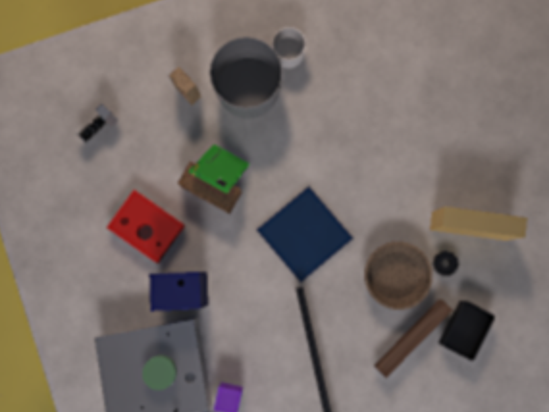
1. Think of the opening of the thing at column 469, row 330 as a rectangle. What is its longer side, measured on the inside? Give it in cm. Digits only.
6.9
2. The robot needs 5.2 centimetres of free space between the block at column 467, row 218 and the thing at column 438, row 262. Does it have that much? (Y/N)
N
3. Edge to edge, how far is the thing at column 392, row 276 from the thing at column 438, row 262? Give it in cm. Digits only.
1.0
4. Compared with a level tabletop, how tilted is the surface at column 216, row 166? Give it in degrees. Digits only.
44
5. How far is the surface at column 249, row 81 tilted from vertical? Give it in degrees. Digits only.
90
